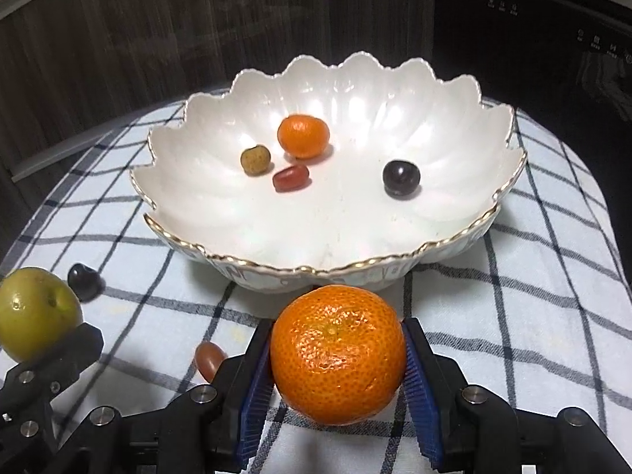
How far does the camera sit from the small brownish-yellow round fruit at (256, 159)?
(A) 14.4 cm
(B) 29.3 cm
B
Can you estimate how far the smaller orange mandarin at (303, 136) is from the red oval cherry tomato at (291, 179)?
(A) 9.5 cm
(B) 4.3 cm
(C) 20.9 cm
B
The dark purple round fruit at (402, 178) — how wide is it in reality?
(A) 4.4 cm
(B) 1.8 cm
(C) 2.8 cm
C
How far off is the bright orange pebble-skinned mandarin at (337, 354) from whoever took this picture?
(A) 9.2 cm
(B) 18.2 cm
A
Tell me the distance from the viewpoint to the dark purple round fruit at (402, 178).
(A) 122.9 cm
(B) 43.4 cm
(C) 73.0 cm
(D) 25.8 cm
D
